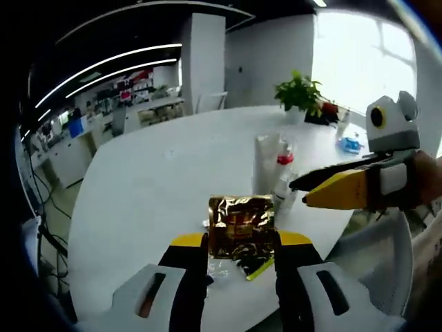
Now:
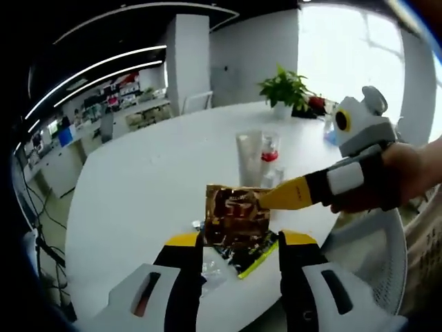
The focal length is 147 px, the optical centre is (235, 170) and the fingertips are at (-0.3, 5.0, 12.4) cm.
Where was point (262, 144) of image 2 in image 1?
[279, 146]
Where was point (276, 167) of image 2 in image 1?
[291, 170]
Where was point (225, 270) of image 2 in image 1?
[233, 271]
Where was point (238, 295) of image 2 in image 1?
[245, 297]
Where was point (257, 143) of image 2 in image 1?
[274, 145]
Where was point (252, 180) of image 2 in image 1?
[266, 182]
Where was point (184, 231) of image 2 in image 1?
[192, 230]
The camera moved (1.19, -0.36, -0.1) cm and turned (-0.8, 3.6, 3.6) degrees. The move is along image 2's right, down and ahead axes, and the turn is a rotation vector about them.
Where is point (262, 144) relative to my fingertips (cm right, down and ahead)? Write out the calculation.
Match in image 1: (279, 146)
Lens distortion: small
With the camera's turn undone = (279, 146) rotated by (0.8, -3.6, -3.6) degrees = (268, 142)
Disparity in x = 268 - 262 = 6 px, too small to triangulate
Depth by eye: about 27.0 cm
Right of the camera: about 5.2 cm
Down from the camera: about -5.0 cm
From the fingertips = (right, down, depth) - fingertips = (5.2, -5.0, 27.0) - (-0.3, 5.0, 12.4) = (5.5, -10.0, 14.6) cm
Would closing now pinch that exact spot? no
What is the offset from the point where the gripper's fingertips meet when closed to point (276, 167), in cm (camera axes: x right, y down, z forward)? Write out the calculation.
Match in image 1: (291, 170)
Lens distortion: small
With the camera's turn undone = (291, 170) rotated by (0.8, -3.6, -3.6) degrees = (281, 165)
Disparity in x = 281 - 276 = 5 px, too small to triangulate
Depth by eye: about 27.3 cm
Right of the camera: about 7.9 cm
Down from the camera: about -0.7 cm
From the fingertips = (right, down, depth) - fingertips = (7.9, -0.7, 27.3) - (-0.3, 5.0, 12.4) = (8.2, -5.7, 14.9) cm
Would closing now pinch that exact spot? no
